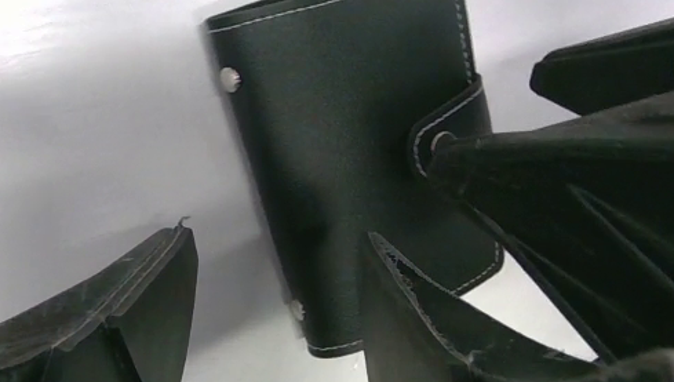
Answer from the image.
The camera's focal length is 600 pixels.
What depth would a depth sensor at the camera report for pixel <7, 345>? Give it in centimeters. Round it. Roughly 7 centimeters.
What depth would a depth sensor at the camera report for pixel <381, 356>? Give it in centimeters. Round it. Roughly 11 centimeters.
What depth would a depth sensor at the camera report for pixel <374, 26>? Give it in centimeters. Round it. Roughly 17 centimeters.
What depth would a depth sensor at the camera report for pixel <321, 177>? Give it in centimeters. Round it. Roughly 17 centimeters.
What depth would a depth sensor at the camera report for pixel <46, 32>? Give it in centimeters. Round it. Roughly 14 centimeters.
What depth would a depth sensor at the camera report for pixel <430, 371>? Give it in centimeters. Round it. Roughly 7 centimeters.
